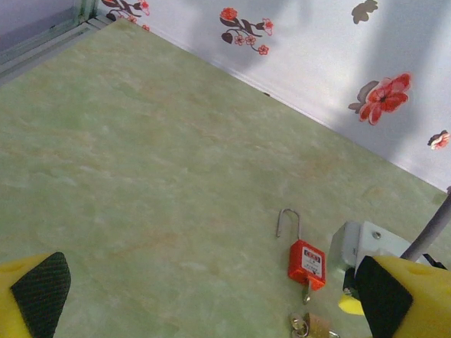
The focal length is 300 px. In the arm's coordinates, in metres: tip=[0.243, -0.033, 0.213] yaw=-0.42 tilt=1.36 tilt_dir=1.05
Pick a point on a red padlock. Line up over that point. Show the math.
Red padlock: at (307, 259)
Going straight down, the gripper lands: below the picture
Gap right in the picture ≈ 0.202 m
Gap up in the picture ≈ 0.132 m
Picture right, in the arm's axes = (cos(yaw), sin(yaw)) = (cos(-0.42), sin(-0.42)) = (0.913, -0.408)
Picture up, in the arm's axes = (-sin(yaw), cos(yaw)) = (0.408, 0.913)
Move = gap right · picture right + gap up · picture up = 0.202 · (0.913, -0.408) + 0.132 · (0.408, 0.913) = (0.238, 0.038) m
Target = tip + move = (0.243, -0.033) + (0.238, 0.038) = (0.481, 0.005) m
Length of the move = √(0.238² + 0.038²) = 0.241 m
Lined up before moving (within 0.02 m)? 0.241 ≥ 0.02, so no
